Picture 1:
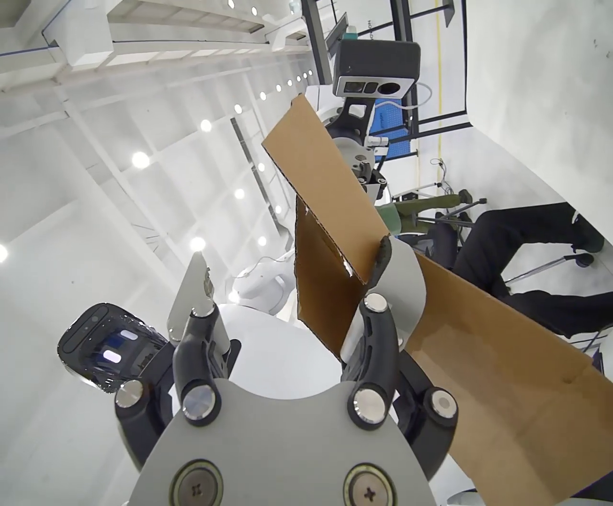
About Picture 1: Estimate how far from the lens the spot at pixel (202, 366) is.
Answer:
6.8cm.
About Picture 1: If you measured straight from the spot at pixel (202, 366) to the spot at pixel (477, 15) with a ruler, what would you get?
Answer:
62.1cm.
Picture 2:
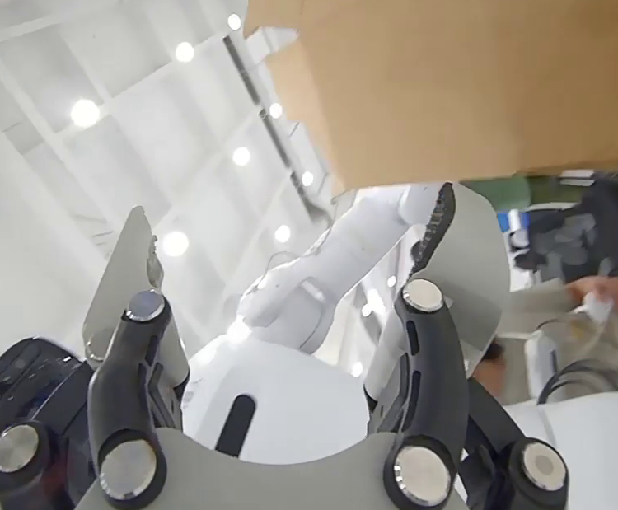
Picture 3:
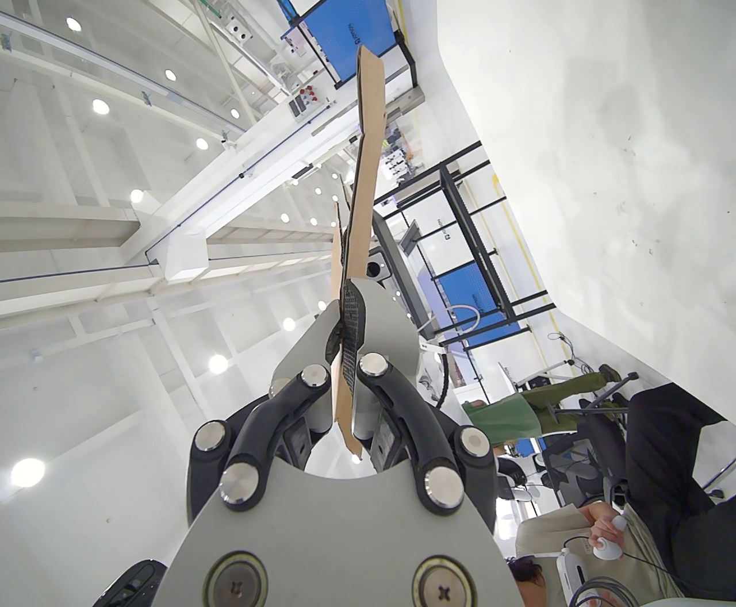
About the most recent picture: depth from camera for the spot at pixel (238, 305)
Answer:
435.8cm.
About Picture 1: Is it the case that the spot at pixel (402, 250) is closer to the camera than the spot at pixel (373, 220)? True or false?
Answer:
True.
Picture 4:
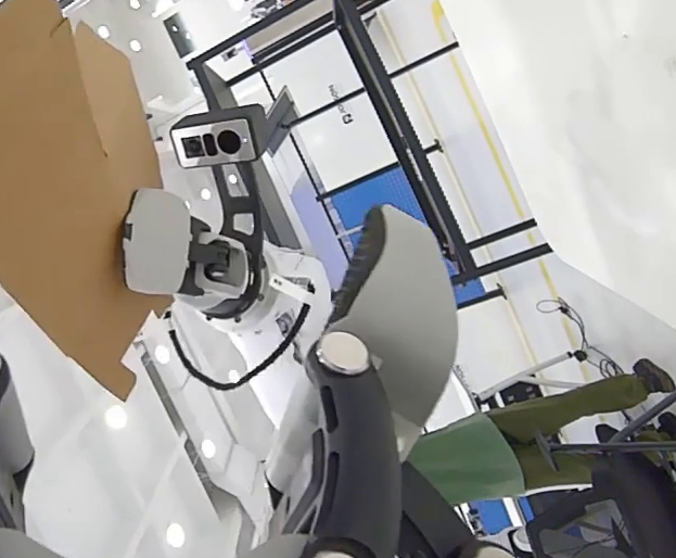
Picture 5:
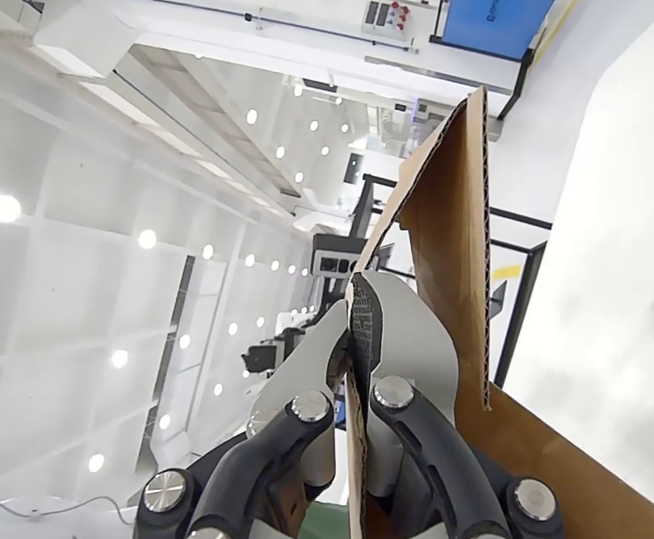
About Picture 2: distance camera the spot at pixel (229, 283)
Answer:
464.9cm.
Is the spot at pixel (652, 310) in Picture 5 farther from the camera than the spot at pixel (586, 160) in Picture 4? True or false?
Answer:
False.
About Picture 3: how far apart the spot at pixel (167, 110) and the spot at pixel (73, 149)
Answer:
155.0cm.
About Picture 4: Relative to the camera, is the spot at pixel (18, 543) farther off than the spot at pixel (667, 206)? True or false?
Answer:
False.
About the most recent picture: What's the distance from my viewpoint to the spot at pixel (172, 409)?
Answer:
528.8cm.
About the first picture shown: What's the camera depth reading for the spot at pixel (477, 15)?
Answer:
34.3cm.
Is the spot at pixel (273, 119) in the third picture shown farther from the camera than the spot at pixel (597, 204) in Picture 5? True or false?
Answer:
True.
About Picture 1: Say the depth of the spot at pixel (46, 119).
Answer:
248.7cm.
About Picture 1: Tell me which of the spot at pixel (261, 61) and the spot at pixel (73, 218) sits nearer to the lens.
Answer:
The spot at pixel (73, 218).
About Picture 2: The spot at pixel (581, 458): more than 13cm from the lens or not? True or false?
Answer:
True.
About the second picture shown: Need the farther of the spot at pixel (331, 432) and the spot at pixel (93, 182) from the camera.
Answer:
The spot at pixel (93, 182).
